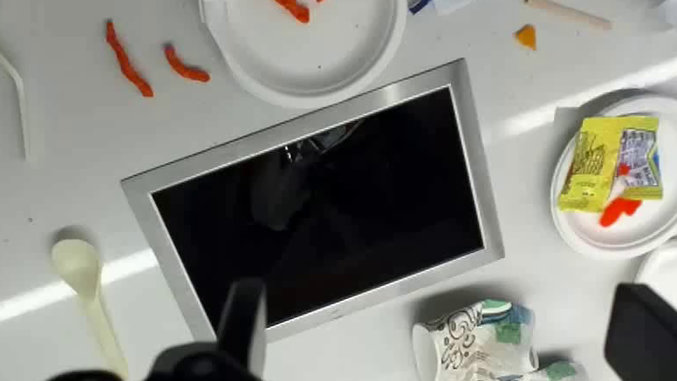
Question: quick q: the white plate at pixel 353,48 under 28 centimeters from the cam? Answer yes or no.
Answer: no

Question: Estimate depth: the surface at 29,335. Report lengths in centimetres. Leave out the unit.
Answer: 52.1

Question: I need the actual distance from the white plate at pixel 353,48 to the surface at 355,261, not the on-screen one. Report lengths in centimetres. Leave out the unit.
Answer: 18.4

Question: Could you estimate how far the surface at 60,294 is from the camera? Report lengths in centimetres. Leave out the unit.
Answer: 51.5

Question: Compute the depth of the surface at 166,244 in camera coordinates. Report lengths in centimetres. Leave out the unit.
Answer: 51.7

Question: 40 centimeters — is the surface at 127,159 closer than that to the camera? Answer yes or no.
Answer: no

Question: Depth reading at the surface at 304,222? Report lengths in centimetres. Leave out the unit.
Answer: 54.4

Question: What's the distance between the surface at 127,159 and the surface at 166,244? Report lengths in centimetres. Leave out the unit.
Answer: 7.6

